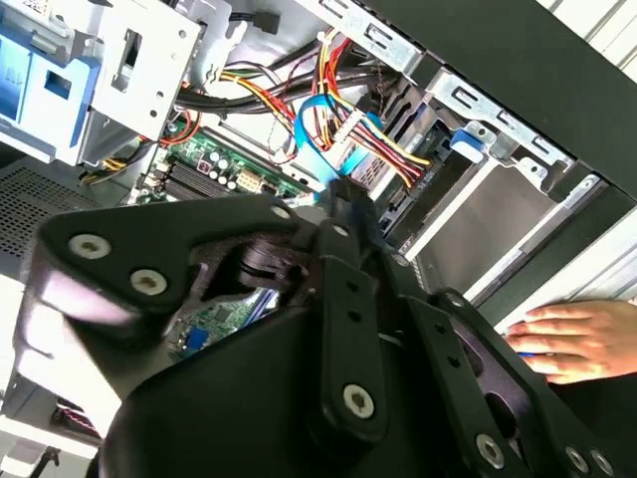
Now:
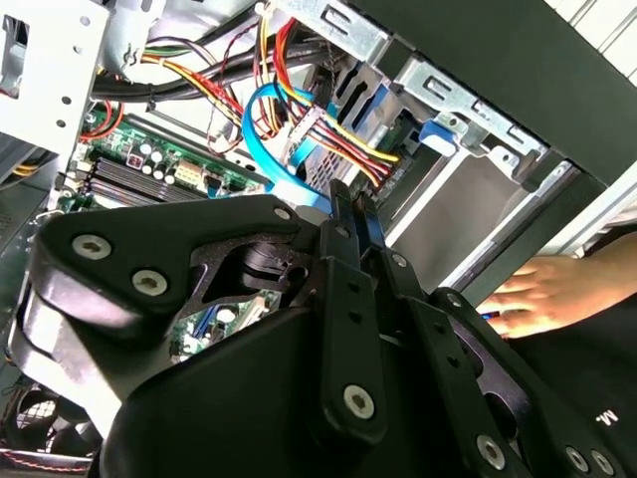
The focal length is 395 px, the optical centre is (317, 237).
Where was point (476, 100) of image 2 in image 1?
[501, 110]
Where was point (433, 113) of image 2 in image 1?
[463, 122]
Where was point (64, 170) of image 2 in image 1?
[145, 171]
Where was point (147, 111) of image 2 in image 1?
[220, 124]
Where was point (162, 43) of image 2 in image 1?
[239, 66]
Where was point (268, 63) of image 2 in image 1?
[324, 83]
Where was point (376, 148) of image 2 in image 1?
[412, 154]
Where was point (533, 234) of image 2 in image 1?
[562, 245]
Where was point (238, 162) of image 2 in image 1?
[293, 175]
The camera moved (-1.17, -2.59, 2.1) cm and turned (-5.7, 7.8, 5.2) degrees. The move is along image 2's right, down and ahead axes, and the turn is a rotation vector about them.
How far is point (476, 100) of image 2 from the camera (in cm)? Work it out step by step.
Same point in image 1: (501, 110)
Lens distortion: small
Corrected for the turn = (501, 110) rotated by (5.7, -7.8, -5.2) degrees = (431, 59)
Disparity in x = 431 - 476 = -45 px
Pixels from centre = 431 - 317 = 114 px
Depth = (focal length * move right - pixels from centre * move ahead) / disparity = (395 * (-1.17) - 114 * 2.1) / (-45) = (-462.15 - 239.4) / (-45) = -701.55 / (-45) = 15.6 cm
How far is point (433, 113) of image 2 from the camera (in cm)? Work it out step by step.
Same point in image 1: (463, 122)
Lens distortion: small
Corrected for the turn = (463, 122) rotated by (5.7, -7.8, -5.2) degrees = (396, 73)
Disparity in y = 73 - 113 = -40 px
Pixels from centre = 73 - 237 = -164 px
Depth = (focal length * move down - pixels from centre * move ahead) / disparity = (395 * (-2.59) - (-164) * 2.1) / (-40) = (-1023.05 - (-344.4)) / (-40) = -678.65 / (-40) = 17.0 cm
